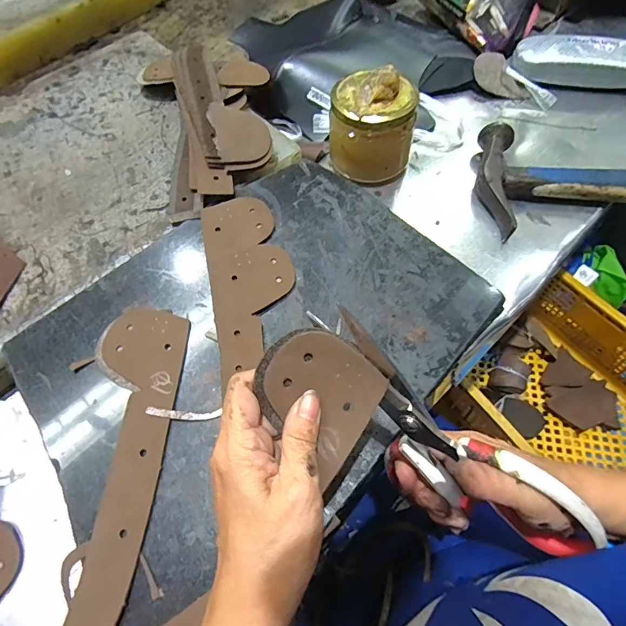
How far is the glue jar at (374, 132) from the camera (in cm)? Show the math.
Opposite edges: (375, 68), (375, 184)
True size: about 11.7 cm
Size in the image = 184 - 68 = 116 px
Focal length: about 420 px
Distance from the camera = focal length * true size / size in the image = 420 * 11.7 / 116 = 42.4 cm
